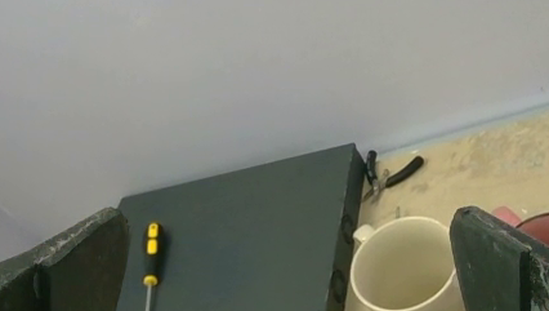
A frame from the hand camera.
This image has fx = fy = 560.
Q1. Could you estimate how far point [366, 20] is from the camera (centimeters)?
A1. About 66.7 cm

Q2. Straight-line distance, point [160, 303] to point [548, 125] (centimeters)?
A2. About 53.4 cm

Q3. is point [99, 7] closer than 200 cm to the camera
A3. Yes

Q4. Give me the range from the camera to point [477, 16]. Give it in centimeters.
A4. About 64.0 cm

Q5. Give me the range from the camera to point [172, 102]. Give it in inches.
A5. About 31.7 in

